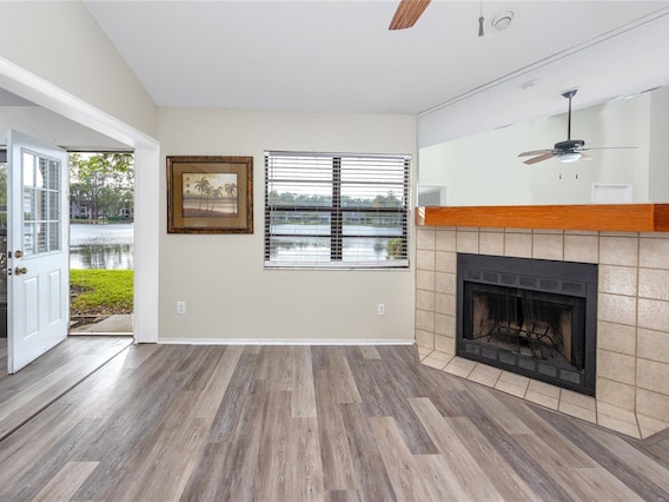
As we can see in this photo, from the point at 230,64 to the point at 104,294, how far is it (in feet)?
14.3

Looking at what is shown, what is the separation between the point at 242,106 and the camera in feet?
11.8

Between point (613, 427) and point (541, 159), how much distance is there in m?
1.79

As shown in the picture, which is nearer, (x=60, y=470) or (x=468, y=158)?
(x=60, y=470)

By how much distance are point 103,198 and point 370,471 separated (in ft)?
18.8

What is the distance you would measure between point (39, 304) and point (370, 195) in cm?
327

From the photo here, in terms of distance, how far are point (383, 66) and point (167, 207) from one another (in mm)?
2424

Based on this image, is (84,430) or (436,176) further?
(436,176)

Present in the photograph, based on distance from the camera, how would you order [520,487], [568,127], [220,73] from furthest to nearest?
[220,73] → [568,127] → [520,487]

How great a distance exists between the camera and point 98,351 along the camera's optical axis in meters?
3.46

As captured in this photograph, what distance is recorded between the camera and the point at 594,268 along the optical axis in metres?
2.62

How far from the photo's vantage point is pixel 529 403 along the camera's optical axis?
2.62m

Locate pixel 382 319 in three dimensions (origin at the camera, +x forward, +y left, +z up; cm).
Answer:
(383, -49, -72)

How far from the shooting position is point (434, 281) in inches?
144

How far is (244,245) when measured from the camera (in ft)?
12.3

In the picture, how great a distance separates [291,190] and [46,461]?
2.77 metres

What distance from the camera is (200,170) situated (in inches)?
145

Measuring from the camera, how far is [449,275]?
3.52m

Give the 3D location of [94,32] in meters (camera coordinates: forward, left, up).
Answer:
(2.52, 1.67, 1.52)

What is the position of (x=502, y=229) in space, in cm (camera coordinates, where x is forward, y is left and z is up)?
(314, -141, 18)

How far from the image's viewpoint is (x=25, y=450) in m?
1.95

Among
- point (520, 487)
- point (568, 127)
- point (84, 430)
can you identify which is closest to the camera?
point (520, 487)

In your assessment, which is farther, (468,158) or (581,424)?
(468,158)
